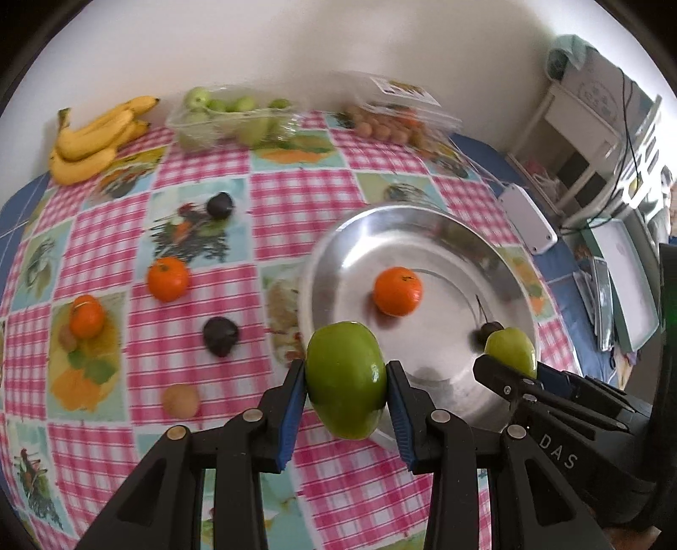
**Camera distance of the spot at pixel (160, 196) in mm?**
Around 226 mm.

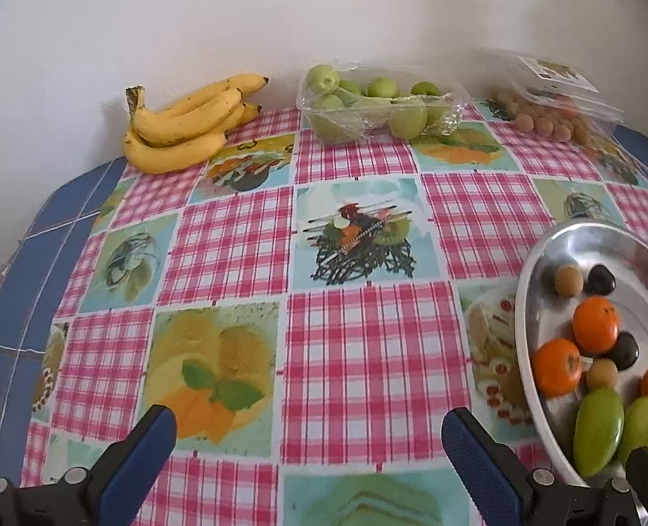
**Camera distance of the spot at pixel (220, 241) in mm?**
Around 293 mm.

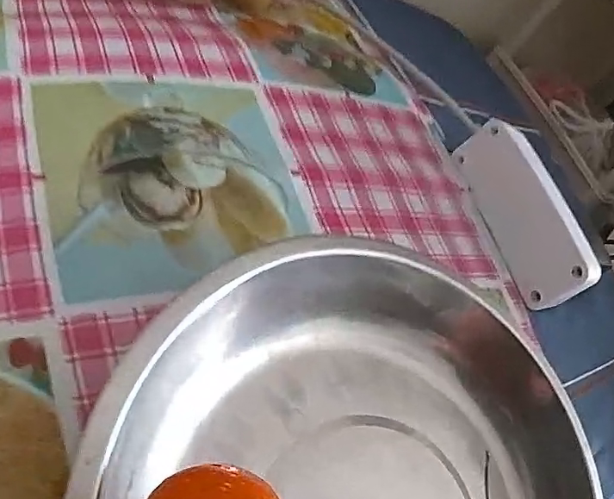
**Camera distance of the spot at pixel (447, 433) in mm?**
Around 218 mm.

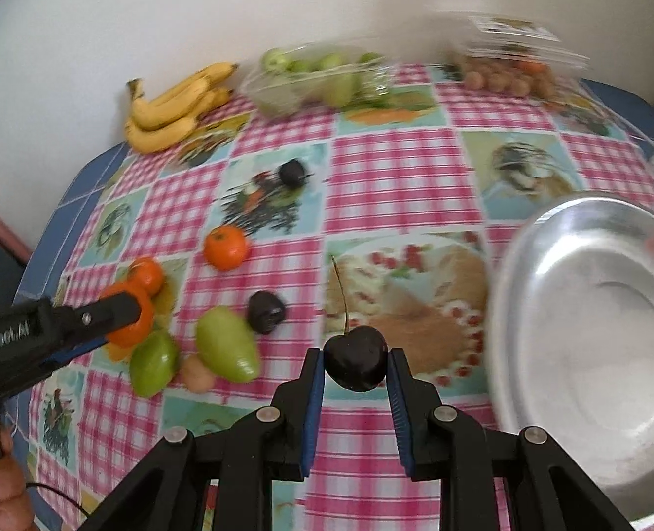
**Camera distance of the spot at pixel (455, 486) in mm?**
Around 45 mm.

